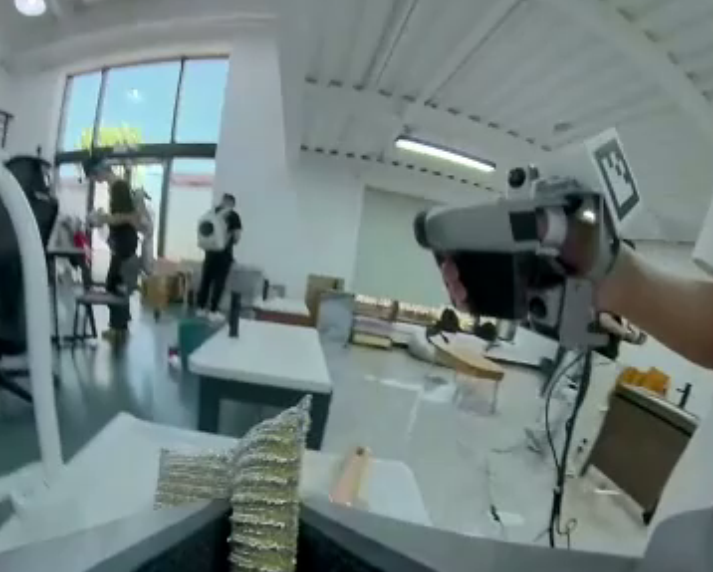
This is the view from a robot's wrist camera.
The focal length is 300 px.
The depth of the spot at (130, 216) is 184.2 cm.
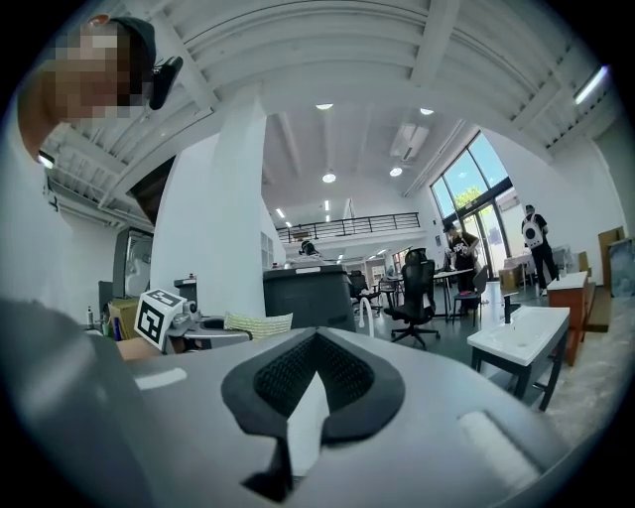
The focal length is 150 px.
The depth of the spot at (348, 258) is 742.0 cm.
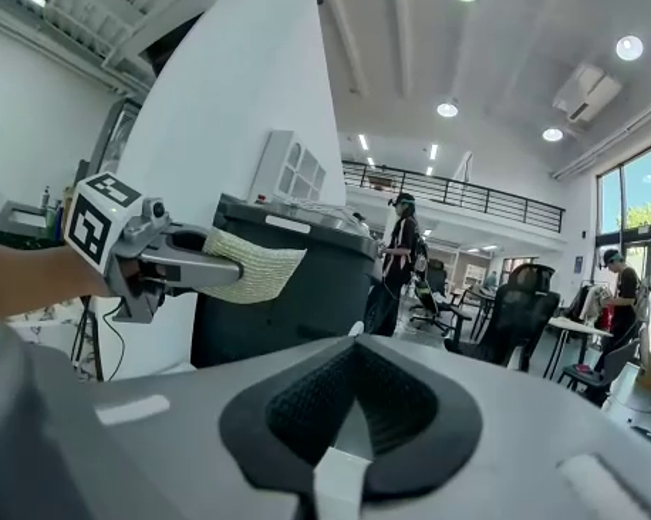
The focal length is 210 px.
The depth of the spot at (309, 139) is 243.7 cm.
